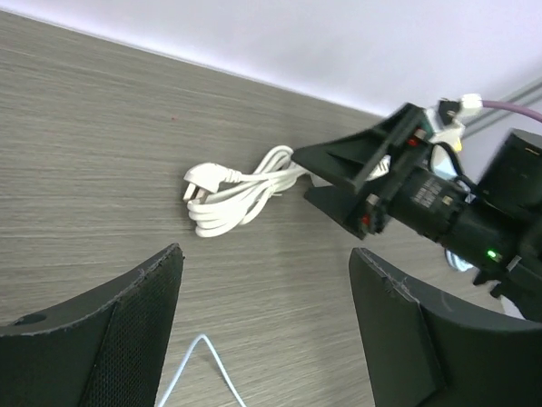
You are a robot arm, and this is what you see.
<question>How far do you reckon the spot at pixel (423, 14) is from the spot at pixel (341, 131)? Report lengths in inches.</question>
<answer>7.2 inches</answer>
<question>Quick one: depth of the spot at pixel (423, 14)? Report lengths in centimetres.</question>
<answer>43.6 centimetres</answer>
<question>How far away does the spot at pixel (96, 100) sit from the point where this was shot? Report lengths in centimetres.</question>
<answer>34.6 centimetres</answer>
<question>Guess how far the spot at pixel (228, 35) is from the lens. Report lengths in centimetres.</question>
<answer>41.9 centimetres</answer>
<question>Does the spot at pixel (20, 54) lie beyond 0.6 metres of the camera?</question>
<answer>No</answer>
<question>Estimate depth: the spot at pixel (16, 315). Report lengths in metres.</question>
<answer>0.252 metres</answer>
